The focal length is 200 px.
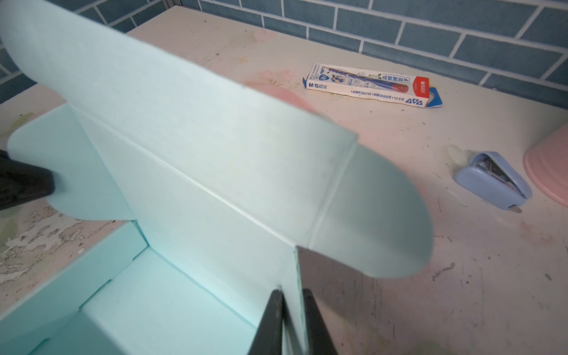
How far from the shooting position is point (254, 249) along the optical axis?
0.296ft

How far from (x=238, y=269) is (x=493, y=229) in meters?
0.26

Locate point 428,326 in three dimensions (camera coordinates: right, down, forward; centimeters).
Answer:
(12.1, 11.4, 17.3)

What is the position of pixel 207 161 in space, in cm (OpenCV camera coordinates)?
(-2.9, -0.8, 7.1)

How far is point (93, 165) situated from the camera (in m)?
0.13

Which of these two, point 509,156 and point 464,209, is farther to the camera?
point 509,156

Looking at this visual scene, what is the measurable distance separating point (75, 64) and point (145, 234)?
156mm

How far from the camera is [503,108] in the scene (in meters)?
0.29

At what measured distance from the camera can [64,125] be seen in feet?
0.37

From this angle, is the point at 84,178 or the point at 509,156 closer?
the point at 84,178

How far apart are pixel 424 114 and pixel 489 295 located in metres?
0.22

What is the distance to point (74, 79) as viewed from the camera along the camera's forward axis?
0.09 meters

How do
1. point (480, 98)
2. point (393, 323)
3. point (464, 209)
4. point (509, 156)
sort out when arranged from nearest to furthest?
1. point (393, 323)
2. point (464, 209)
3. point (509, 156)
4. point (480, 98)

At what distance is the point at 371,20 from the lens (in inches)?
14.49

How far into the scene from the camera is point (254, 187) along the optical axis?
65 mm

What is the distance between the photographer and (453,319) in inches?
6.87

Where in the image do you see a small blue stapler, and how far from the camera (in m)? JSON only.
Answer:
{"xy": [491, 181], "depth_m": 0.209}
